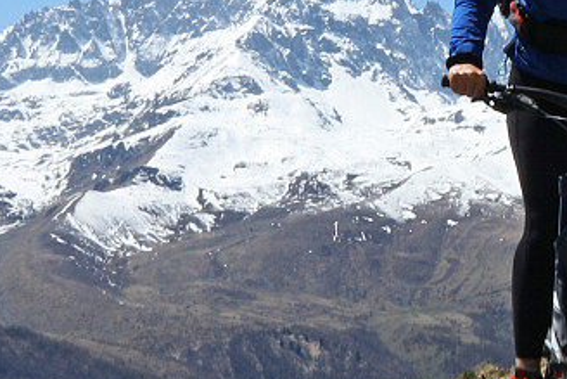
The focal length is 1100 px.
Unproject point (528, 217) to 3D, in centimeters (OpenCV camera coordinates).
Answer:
(202, 23, 899)

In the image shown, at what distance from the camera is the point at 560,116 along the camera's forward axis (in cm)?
817

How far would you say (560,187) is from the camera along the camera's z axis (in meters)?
8.62

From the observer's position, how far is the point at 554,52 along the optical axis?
28.5ft

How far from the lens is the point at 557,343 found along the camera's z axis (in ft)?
27.7

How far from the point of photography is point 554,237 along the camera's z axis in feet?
29.8

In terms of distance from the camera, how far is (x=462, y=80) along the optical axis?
7.78 metres

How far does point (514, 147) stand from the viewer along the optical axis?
9.22m

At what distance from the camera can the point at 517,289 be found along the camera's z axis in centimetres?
920

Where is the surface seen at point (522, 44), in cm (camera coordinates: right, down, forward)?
(198, -120, 890)

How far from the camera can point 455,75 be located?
7929 mm
